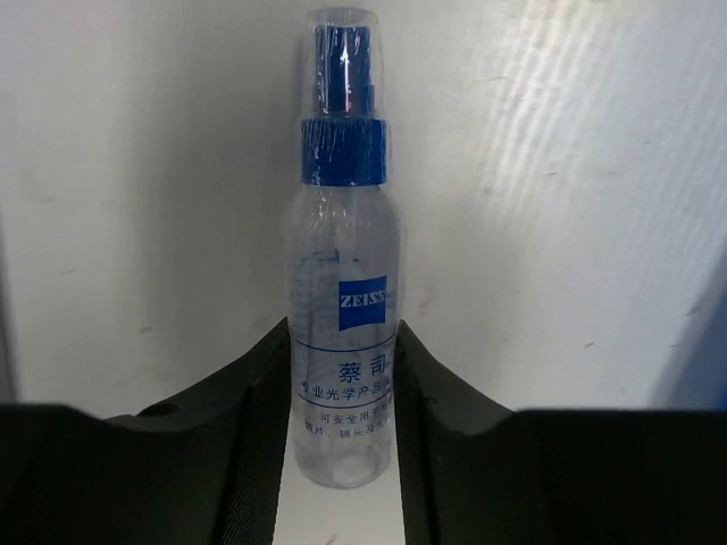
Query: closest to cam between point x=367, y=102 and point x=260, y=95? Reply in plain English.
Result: In the depth comparison of point x=367, y=102 and point x=260, y=95, the closer one is point x=367, y=102.
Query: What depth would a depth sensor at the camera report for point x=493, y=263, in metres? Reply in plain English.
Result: Along the camera's viewing axis, point x=493, y=263 is 0.149 meters out.
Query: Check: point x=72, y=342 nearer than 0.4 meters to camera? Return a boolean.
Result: true
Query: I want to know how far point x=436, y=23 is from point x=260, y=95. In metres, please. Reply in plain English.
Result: The distance from point x=436, y=23 to point x=260, y=95 is 0.055 meters.
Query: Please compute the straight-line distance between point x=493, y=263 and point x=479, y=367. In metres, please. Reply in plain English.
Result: Point x=493, y=263 and point x=479, y=367 sit about 0.041 meters from each other.
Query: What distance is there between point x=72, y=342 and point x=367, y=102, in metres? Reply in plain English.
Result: Point x=72, y=342 and point x=367, y=102 sit about 0.149 meters from each other.
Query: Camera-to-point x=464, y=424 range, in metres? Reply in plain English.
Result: From the lens, point x=464, y=424 is about 0.066 meters away.
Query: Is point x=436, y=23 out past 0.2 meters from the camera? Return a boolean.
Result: false
